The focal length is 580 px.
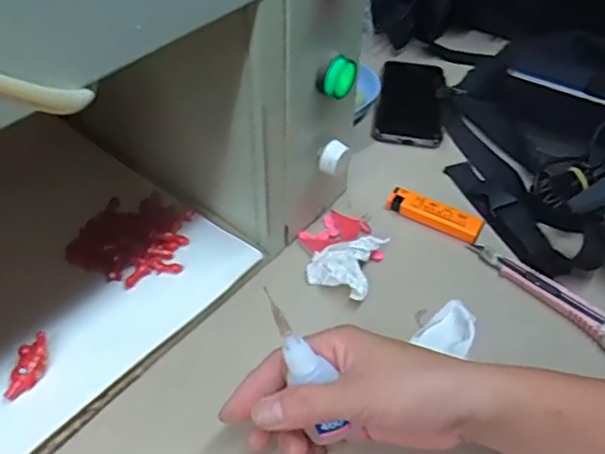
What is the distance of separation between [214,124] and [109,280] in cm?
13.7

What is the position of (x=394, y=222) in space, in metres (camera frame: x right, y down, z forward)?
(0.079, -0.004, 0.502)

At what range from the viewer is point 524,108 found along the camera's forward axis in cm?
56.9

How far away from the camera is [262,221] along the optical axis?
435 mm

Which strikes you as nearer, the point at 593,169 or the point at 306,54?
the point at 306,54

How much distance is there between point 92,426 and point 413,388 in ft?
0.658

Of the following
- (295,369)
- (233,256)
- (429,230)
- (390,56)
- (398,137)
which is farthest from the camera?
(390,56)

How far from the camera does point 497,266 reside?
462 mm

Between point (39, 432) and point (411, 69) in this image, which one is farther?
point (411, 69)

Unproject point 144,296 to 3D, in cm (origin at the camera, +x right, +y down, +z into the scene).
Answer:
(-11.2, 4.9, 41.4)

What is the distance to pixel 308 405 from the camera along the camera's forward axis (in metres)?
0.308

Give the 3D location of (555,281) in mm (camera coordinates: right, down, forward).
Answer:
(192, 41, 444)

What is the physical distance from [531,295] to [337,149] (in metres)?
0.187

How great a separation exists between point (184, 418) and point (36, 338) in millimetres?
109

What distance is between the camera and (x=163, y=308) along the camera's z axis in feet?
1.337

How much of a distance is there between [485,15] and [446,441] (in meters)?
0.507

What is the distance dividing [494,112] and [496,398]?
0.342 meters

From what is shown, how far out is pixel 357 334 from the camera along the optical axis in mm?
338

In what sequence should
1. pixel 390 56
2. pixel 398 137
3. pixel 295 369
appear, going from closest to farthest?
pixel 295 369 → pixel 398 137 → pixel 390 56

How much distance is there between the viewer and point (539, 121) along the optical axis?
1.859 feet

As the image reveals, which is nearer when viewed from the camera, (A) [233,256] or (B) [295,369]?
(B) [295,369]

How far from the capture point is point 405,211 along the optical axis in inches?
19.56

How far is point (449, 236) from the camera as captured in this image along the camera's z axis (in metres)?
0.484
